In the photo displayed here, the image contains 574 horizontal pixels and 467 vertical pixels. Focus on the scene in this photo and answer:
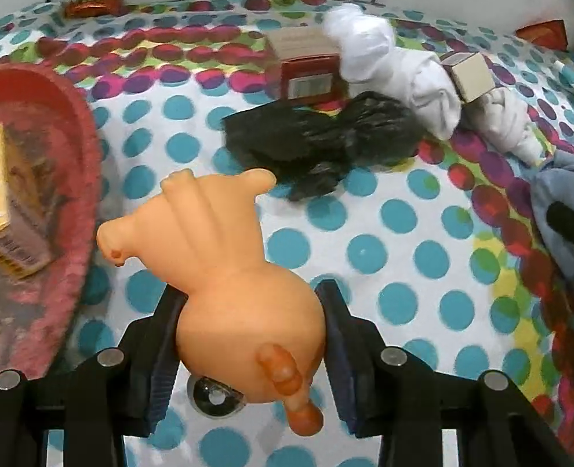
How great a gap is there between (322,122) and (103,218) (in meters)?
0.145

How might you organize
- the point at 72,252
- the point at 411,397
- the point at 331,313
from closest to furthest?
the point at 411,397
the point at 331,313
the point at 72,252

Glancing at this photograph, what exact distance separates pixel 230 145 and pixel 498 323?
19.4 cm

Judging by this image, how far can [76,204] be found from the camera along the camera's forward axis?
0.658 ft

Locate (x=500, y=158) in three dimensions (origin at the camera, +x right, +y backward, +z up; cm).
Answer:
(17.1, -24.4, 5.5)

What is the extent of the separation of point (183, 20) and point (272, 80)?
0.149m

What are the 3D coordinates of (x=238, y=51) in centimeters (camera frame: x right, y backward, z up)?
(-4.0, -27.5, 15.5)

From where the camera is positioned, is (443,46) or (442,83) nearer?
(442,83)

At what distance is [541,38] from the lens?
1.089 ft

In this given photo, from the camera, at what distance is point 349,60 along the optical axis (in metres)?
0.197

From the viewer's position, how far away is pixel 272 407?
162 millimetres

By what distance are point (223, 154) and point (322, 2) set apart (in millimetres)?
228

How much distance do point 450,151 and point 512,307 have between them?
0.398ft

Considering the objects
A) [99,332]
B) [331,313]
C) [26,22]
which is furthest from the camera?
[26,22]

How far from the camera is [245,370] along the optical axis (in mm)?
84

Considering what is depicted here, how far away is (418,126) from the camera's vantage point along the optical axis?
0.208 meters

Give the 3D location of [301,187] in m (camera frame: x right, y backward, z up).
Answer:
(0.008, -0.198, 0.026)

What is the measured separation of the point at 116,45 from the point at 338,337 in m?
0.325

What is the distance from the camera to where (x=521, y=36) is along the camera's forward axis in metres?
0.341

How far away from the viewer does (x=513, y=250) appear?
209mm

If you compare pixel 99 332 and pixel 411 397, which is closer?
pixel 411 397

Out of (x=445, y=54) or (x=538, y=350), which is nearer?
(x=538, y=350)

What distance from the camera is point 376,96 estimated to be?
0.217 meters
